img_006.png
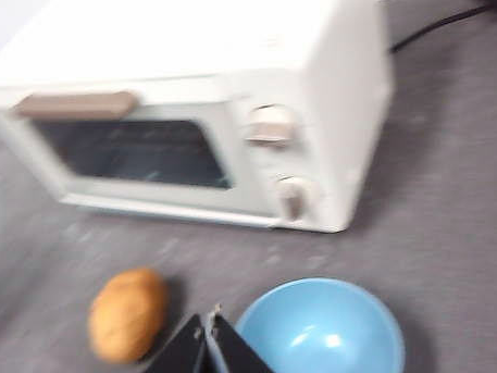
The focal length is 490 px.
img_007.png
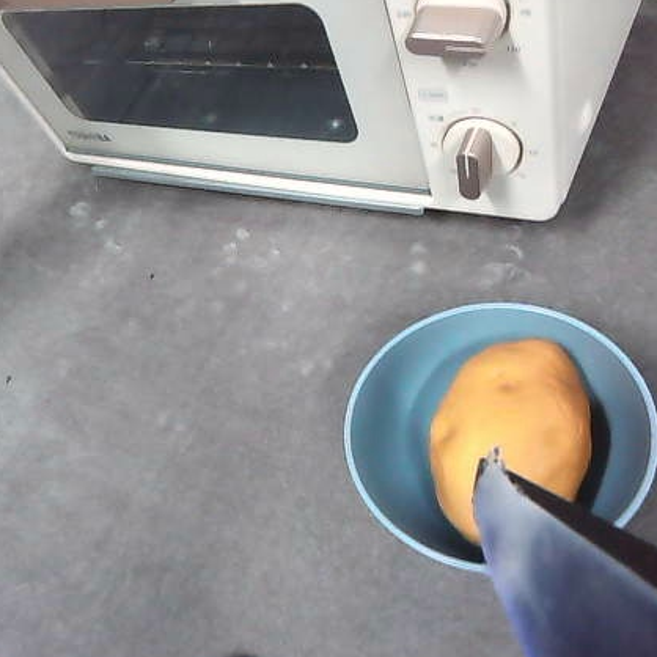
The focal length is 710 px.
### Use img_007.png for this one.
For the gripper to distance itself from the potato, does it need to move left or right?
Left

